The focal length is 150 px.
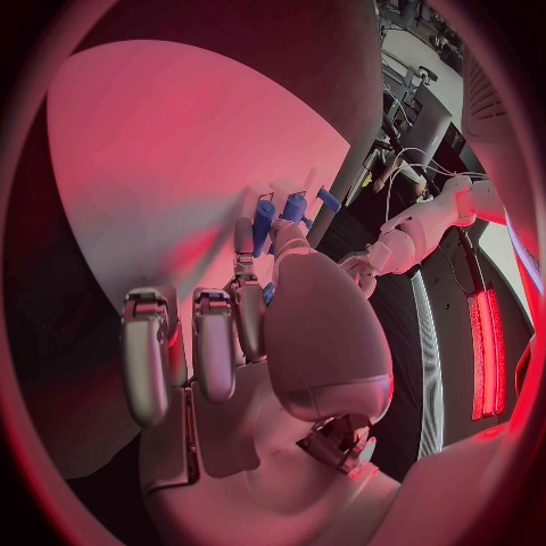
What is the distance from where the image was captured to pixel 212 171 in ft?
0.253

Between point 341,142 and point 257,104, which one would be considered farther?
point 341,142

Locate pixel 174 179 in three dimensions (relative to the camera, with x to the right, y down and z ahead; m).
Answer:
(-0.046, -0.037, 0.062)

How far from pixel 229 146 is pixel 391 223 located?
393 millimetres

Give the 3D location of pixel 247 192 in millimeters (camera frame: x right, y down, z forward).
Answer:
(-16, -49, 111)

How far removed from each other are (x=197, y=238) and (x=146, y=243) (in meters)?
0.036

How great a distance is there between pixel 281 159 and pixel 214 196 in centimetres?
6.5

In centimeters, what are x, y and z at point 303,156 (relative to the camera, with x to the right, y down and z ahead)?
(3.5, -9.5, 13.9)

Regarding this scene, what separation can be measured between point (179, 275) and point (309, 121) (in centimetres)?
15.3

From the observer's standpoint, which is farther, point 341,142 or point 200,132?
point 341,142

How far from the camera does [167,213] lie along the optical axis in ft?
0.229

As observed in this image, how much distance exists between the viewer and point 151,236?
0.068m

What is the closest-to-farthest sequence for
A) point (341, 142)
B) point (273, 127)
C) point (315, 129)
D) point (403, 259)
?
point (273, 127) → point (315, 129) → point (341, 142) → point (403, 259)

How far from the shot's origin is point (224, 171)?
0.084 m

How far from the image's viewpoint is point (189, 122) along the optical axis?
5.0 cm

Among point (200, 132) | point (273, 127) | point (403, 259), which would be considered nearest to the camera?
point (200, 132)

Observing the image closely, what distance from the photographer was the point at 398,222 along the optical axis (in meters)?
0.290

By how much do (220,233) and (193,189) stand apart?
0.140 feet

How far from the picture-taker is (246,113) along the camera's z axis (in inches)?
2.67

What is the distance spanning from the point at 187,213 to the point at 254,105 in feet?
0.210

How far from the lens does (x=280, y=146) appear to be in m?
0.106

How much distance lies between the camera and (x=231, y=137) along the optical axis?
0.236 ft

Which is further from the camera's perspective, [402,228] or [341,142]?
[402,228]
